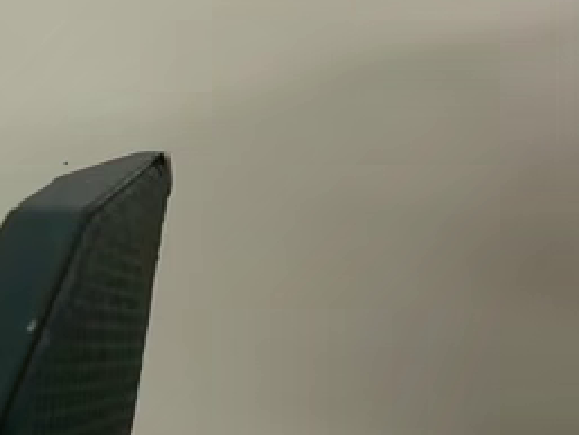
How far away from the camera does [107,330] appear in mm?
80

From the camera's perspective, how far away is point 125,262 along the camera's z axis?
0.09 m

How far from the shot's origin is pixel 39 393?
66 millimetres

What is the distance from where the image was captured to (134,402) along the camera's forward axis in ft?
0.30
